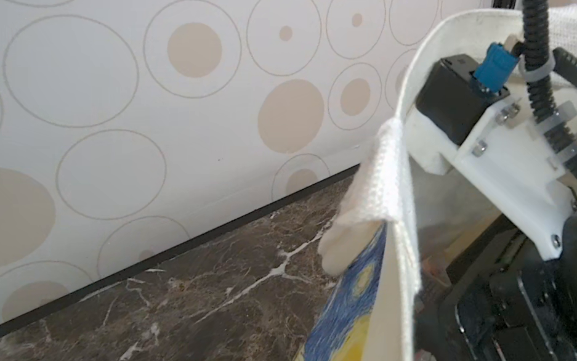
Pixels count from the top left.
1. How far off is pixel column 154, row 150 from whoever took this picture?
Estimated at 21.2 inches.
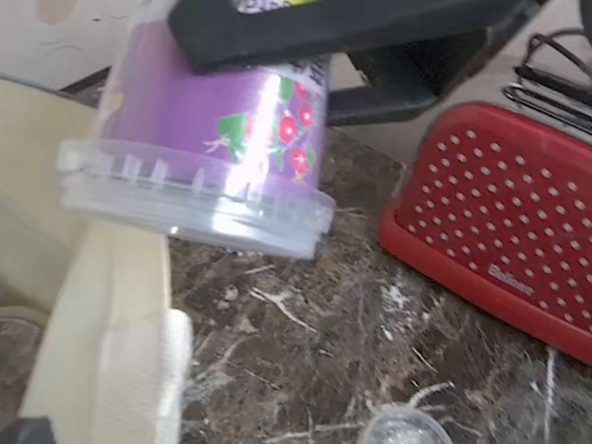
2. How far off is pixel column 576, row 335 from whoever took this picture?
Estimated at 22.7 inches.
